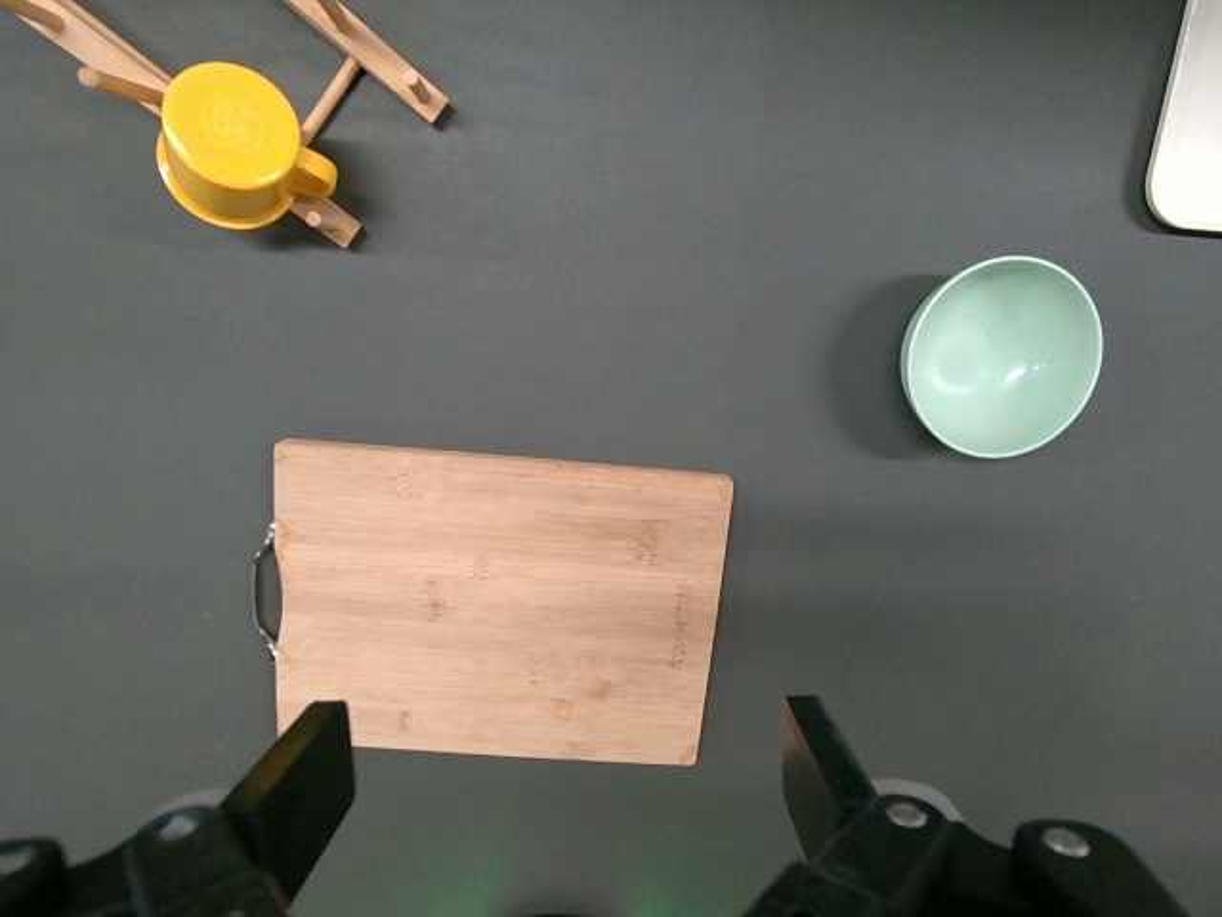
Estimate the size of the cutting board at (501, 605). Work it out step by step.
Physical span ≈ 32.8 cm
Edges: (280, 589), (715, 621)
Span in the image = √((715 − 280)² + (621 − 589)²) = 436 px
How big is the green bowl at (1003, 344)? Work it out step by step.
Physical span ≈ 13.1 cm
Edges: (938, 290), (1070, 422)
Span in the image = √((1070 − 938)² + (422 − 290)²) = 187 px
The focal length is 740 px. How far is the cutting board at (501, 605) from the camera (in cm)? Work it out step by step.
Distance from the camera = focal length × physical span ÷ span in the image = 740 × 32.8 ÷ 436 = 55.7 cm
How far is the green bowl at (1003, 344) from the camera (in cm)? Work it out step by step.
Distance from the camera = focal length × physical span ÷ span in the image = 740 × 13.1 ÷ 187 = 51.8 cm
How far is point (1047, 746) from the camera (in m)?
0.619
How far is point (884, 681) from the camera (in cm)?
59.9
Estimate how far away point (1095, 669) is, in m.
0.607
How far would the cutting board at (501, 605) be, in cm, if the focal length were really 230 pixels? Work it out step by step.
Distance from the camera = focal length × physical span ÷ span in the image = 230 × 32.8 ÷ 436 = 17.3 cm
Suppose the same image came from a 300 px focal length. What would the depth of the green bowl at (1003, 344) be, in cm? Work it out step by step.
Distance from the camera = focal length × physical span ÷ span in the image = 300 × 13.1 ÷ 187 = 21.0 cm
